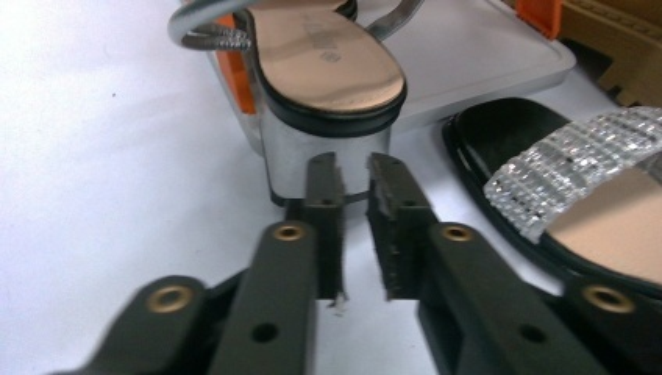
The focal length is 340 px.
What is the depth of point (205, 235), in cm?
14.3
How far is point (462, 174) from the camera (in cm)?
16.9
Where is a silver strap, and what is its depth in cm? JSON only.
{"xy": [578, 158], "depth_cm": 13.6}
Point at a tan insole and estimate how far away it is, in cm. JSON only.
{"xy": [608, 230], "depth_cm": 14.9}
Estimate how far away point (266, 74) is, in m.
0.121
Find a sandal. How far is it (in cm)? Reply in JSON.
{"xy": [561, 177], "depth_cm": 13.6}
